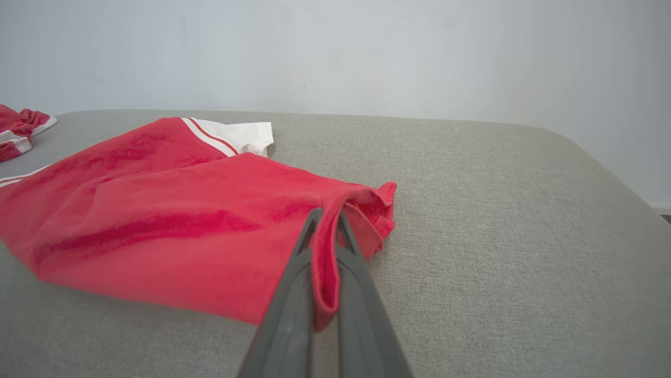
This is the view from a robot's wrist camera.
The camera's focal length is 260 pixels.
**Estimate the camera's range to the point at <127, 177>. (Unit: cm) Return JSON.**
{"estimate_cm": 24.4}

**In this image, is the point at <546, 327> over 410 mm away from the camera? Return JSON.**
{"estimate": false}

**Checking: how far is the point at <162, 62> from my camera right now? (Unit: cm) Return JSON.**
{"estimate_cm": 62.2}

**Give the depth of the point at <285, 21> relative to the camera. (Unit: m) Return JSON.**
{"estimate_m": 0.538}

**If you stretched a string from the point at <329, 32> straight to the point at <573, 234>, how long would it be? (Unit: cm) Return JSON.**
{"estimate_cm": 55.9}

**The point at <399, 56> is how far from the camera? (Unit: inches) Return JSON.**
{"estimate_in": 21.7}

